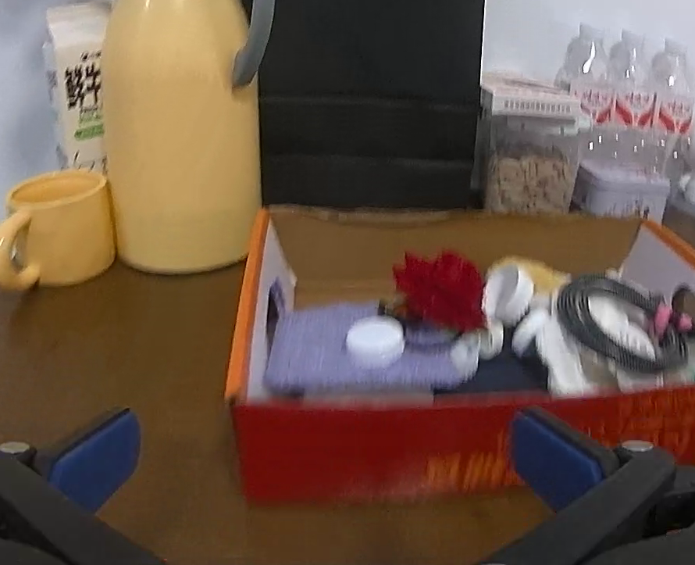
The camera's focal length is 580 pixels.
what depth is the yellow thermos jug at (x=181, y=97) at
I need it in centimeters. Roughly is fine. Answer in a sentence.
In this image, the depth of the yellow thermos jug at (x=181, y=97) is roughly 43 cm.
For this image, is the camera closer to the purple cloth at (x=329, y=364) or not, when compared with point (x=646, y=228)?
yes
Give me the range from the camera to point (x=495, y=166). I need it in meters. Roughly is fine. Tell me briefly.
Point (x=495, y=166) sits 0.61 m from the camera.
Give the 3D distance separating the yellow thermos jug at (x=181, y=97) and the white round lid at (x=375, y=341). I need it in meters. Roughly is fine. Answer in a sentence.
The direct distance between the yellow thermos jug at (x=181, y=97) and the white round lid at (x=375, y=341) works out to 0.26 m.
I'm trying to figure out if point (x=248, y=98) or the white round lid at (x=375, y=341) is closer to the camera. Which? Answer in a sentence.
Between point (x=248, y=98) and the white round lid at (x=375, y=341), the one more in the foreground is the white round lid at (x=375, y=341).
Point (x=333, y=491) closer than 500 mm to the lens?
yes
